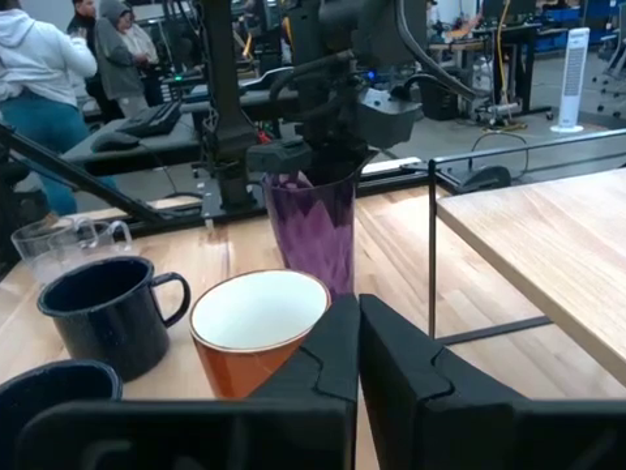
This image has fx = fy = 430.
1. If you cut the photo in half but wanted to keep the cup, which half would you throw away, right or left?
right
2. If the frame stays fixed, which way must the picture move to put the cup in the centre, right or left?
right
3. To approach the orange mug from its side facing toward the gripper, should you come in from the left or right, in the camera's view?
right
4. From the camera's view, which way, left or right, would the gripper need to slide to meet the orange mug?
left
